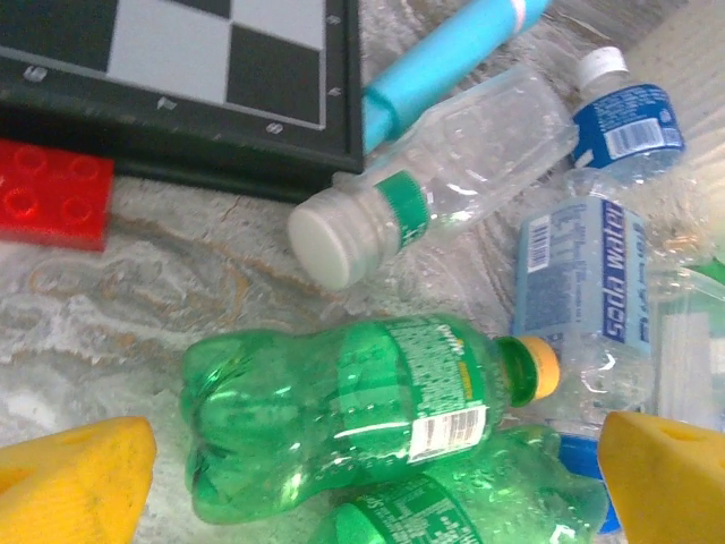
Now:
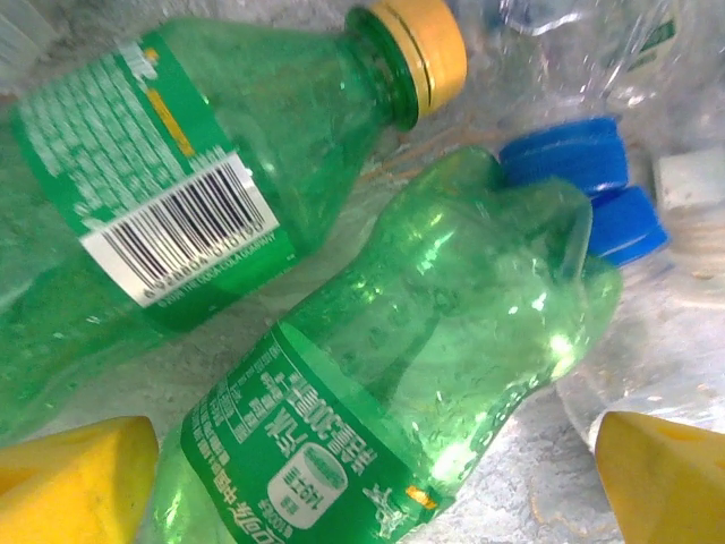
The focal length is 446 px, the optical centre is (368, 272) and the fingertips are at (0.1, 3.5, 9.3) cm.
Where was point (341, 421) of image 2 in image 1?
out of view
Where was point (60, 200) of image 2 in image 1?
[413, 397]
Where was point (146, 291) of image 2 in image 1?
[417, 455]
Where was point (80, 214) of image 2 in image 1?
[418, 409]
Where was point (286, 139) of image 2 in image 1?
[496, 404]
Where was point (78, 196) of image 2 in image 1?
[421, 400]
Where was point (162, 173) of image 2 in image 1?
[456, 403]
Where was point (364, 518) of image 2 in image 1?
out of view
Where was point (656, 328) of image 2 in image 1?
out of view
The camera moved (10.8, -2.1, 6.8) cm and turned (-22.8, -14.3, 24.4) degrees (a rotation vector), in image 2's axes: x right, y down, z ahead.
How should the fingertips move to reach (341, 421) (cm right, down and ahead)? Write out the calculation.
In image 1: out of view, so can't triangulate
Depth by eye ≈ 7.5 cm
Right of the camera = (x − centre x) × depth / focal length = (341 − 368) × 7.5 / 446 = -0.5 cm
Down from the camera = (y − centre y) × depth / focal length = (421 − 272) × 7.5 / 446 = 2.5 cm
Offset = (right, down, depth) − fingertips = (-0.5, 2.5, 7.5) − (0.1, 3.5, 9.3) = (-0.6, -1.0, -1.8) cm
Between the fingers? maybe
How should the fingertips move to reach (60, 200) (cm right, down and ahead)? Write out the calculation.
In image 1: (413, 397)
Lens distortion: small
Corrected for the turn = (413, 397) rotated by (22.8, 14.3, -24.4) degrees = (539, 167)
Parallax in x = 539 − 60 = 479 px
Pixels from centre = 539 − 368 = 171 px
Depth = (focal length × move right − pixels from centre × move ahead) / parallax = (446 × 10.8 − 171 × 6.8) / 479 = (4816.8 − 1162.8) / 479 = 3654 / 479 = 7.6 cm
Right of the camera = (x − centre x) × depth / focal length = (60 − 368) × 7.6 / 446 = -5.2 cm
Down from the camera = (y − centre y) × depth / focal length = (200 − 272) × 7.6 / 446 = -1.2 cm
Offset = (right, down, depth) − fingertips = (-5.2, -1.2, 7.6) − (0.1, 3.5, 9.3) = (-5.3, -4.7, -1.7) cm
Between the fingers? no
